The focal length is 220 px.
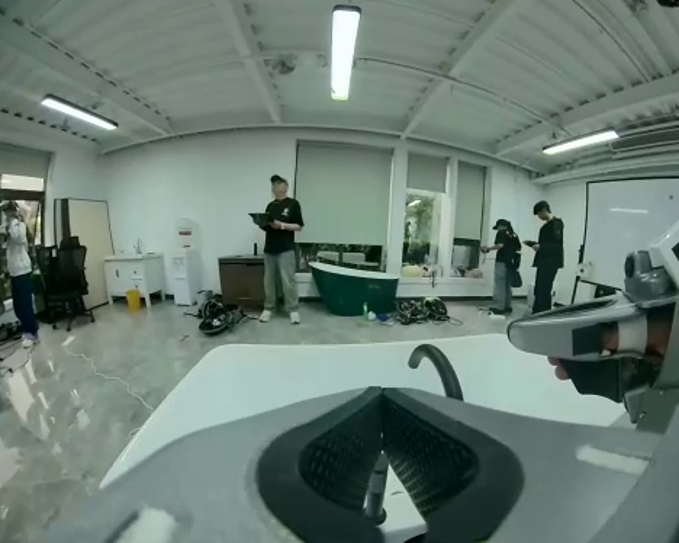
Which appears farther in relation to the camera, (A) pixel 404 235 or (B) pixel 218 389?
(A) pixel 404 235

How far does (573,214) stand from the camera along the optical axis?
2.605 m

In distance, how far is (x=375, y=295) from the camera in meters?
2.772

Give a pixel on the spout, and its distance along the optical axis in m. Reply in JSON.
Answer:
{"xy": [440, 363], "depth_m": 0.277}

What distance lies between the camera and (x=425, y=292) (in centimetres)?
343.6

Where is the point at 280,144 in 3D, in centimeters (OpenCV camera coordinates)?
(-92.0, -189.3, 308.4)

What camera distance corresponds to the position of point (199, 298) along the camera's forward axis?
2.988m

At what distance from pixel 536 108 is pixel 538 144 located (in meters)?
1.083

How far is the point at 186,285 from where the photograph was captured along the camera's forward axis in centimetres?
297.0

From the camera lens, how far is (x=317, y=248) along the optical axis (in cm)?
348.4

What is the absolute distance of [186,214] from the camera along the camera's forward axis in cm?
313.2

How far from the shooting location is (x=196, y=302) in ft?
10.207

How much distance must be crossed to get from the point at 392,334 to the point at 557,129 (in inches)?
130.76

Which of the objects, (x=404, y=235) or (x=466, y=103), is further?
(x=404, y=235)

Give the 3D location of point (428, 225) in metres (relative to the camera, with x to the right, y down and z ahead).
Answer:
(1.494, -0.799, 3.489)

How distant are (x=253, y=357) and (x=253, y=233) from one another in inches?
107.89

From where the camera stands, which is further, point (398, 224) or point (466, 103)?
point (398, 224)

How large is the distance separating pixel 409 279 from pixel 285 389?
3044 millimetres
